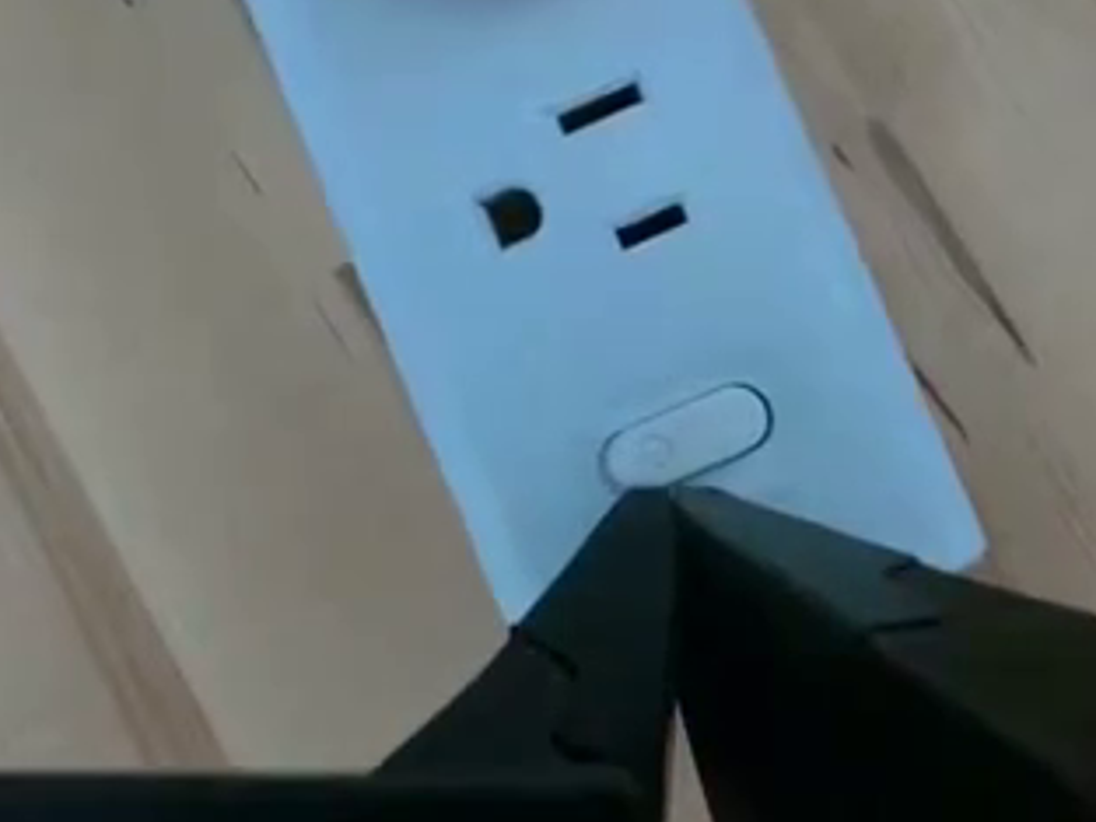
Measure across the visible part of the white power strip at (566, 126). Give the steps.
True span ~ 4.3 cm
Opposite edges: (339, 223), (764, 42)
Span in the image = sqrt((764 - 339)**2 + (223 - 42)**2) = 462 px
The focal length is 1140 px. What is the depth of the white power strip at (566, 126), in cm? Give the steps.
Distance = focal length * true span / span in the image = 1140 * 4.3 / 462 = 10.6 cm
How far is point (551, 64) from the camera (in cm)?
10.5
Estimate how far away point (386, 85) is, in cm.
10.5
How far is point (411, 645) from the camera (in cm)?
14.1
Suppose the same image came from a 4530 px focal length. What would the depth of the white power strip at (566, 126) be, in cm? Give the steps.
Distance = focal length * true span / span in the image = 4530 * 4.3 / 462 = 42.2 cm
